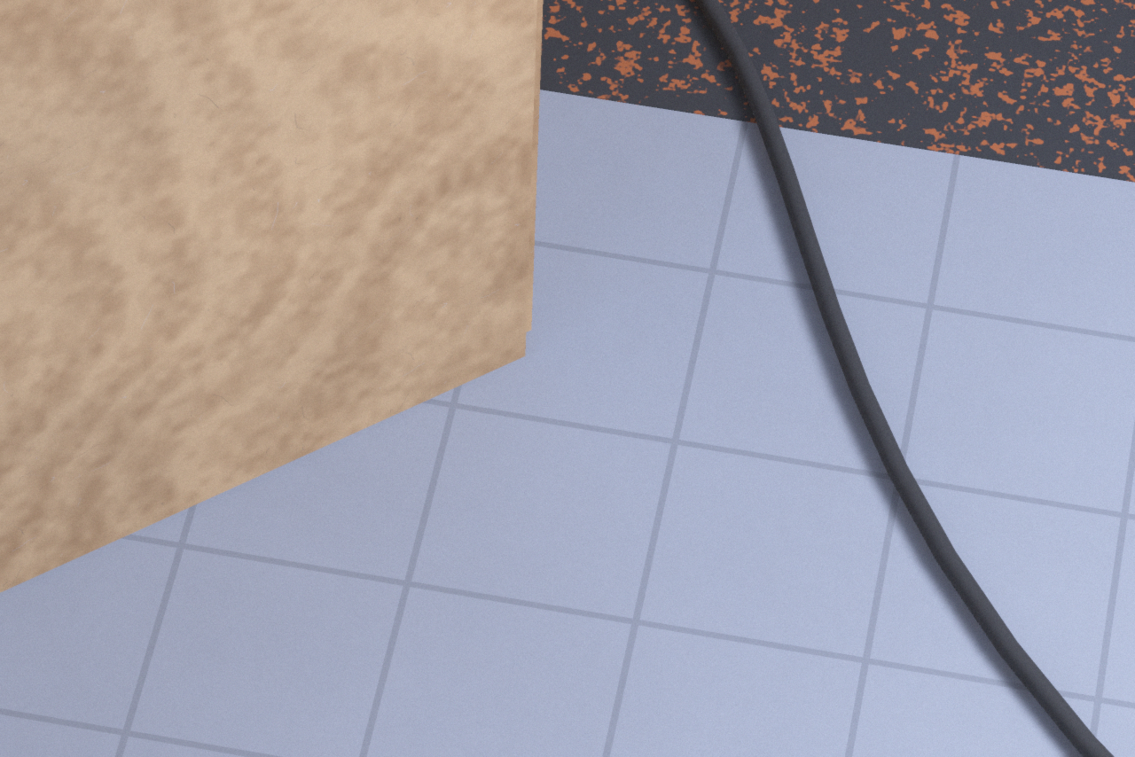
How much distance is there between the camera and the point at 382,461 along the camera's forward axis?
72.7 cm

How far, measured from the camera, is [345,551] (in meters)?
0.72

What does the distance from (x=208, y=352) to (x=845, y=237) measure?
0.12 m

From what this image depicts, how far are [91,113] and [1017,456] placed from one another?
166 millimetres

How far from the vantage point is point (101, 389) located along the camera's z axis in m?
0.69

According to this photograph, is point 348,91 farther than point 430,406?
No

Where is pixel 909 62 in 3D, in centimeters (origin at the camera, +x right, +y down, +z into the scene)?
(5.6, -5.1, 78.0)

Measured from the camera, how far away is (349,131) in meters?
0.68

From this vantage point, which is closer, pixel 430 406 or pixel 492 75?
pixel 492 75

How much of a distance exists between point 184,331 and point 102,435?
0.068ft

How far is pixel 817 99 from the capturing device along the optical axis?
2.542ft

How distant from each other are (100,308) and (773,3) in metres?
0.16

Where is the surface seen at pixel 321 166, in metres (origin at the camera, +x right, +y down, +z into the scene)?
(-0.035, -0.030, 0.677)

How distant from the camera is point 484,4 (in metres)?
0.67

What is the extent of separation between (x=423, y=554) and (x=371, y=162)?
2.61 inches

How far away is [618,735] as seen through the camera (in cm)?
69.7

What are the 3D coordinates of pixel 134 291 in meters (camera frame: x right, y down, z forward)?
(-0.061, -0.012, 0.675)

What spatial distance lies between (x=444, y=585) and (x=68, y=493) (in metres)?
0.06

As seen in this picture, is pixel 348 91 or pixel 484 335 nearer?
pixel 348 91

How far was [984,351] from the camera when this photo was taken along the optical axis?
0.74 meters

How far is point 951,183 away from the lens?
30.10 inches
